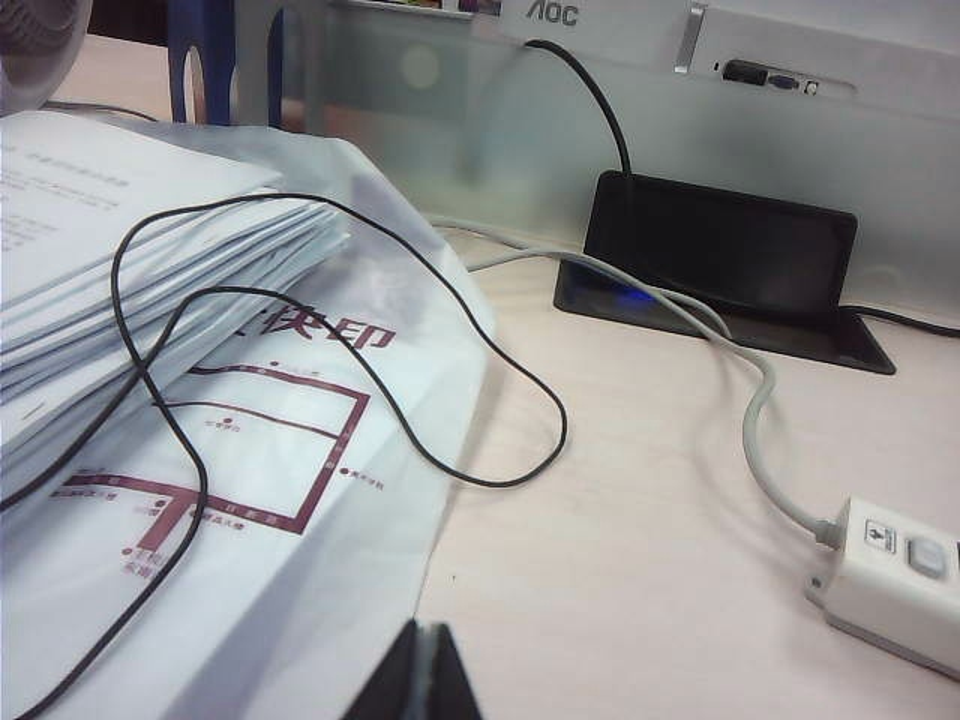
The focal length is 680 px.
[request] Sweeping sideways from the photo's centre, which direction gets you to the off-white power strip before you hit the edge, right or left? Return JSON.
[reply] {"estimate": "right"}
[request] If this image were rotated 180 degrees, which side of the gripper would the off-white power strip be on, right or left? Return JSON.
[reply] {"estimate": "left"}
